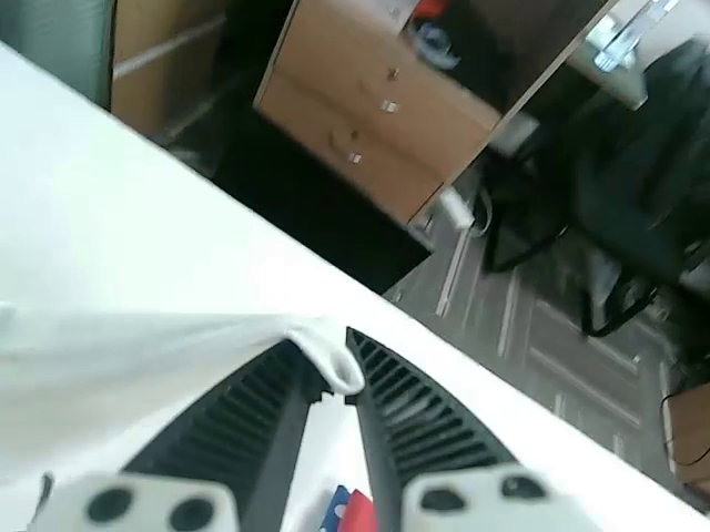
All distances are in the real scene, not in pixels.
**Work out how far pixel (577, 137) is from pixel (381, 210). No need to be exact.**
about 1.1 m

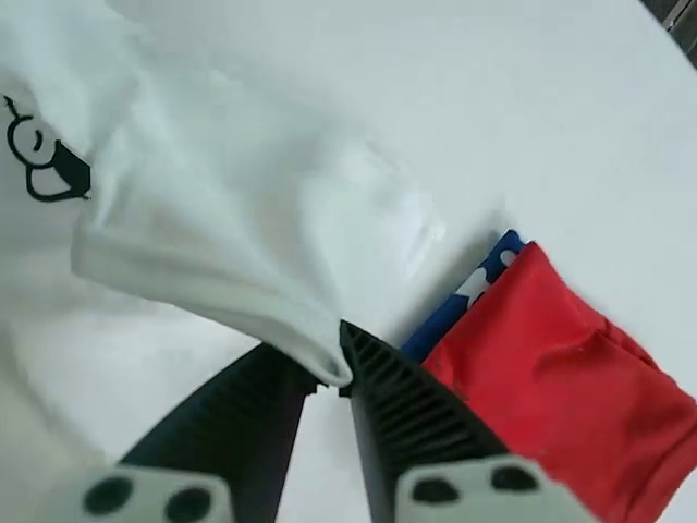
**Work out how far pixel (655, 39) is from pixel (447, 491). No need to be exact.**
about 0.4 m

